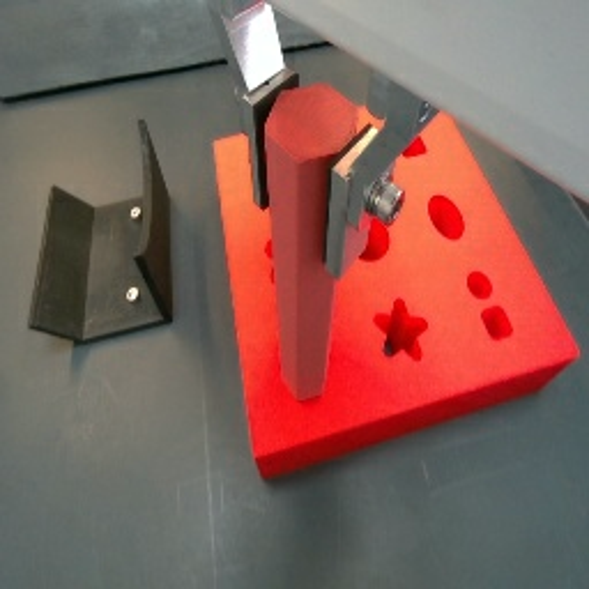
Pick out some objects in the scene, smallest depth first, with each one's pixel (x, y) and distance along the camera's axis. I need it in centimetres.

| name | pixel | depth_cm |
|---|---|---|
| red block with holes | [445, 314] | 25.7 |
| black metal bracket | [104, 270] | 33.5 |

